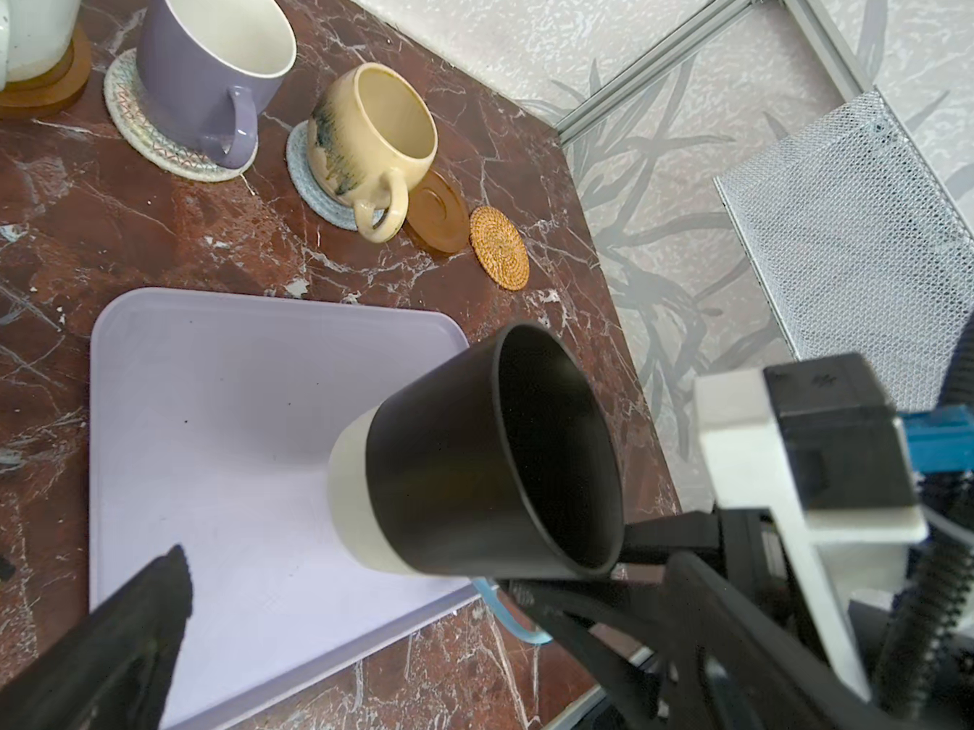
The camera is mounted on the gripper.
- 3D distance between the beige-yellow cup near (385, 164) and the amber-brown coaster near (501, 250): 0.255 m
- camera-nearest of the grey-blue coaster near (322, 203) and the amber-brown coaster near (501, 250): the grey-blue coaster
- the beige-yellow cup near (385, 164) width, estimated: 0.114 m
- length of the black cup near (472, 471): 0.125 m
